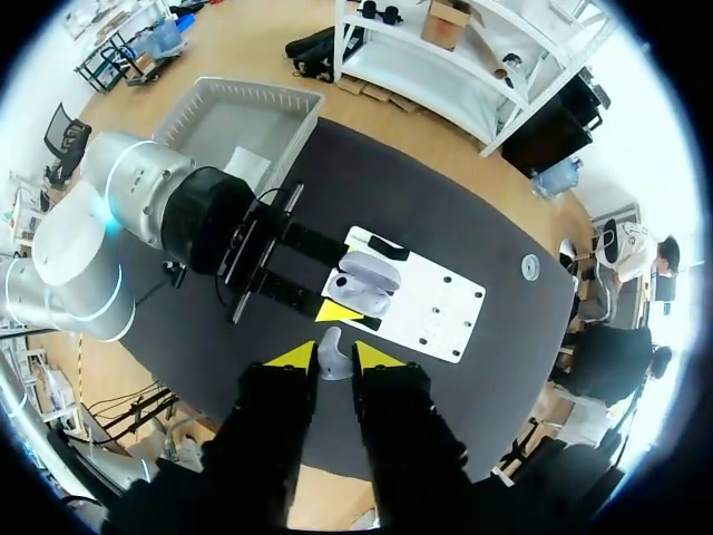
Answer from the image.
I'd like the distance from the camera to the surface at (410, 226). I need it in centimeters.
Approximately 42.2 cm.
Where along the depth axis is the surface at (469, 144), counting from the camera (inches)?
Approximately 51.2 in.
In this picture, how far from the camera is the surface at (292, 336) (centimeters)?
Approximately 38.5 cm.
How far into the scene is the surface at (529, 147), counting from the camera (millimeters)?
Approximately 1072 mm.
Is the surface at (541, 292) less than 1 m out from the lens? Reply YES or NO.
YES.
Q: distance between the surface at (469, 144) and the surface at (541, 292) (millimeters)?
Approximately 1287 mm.
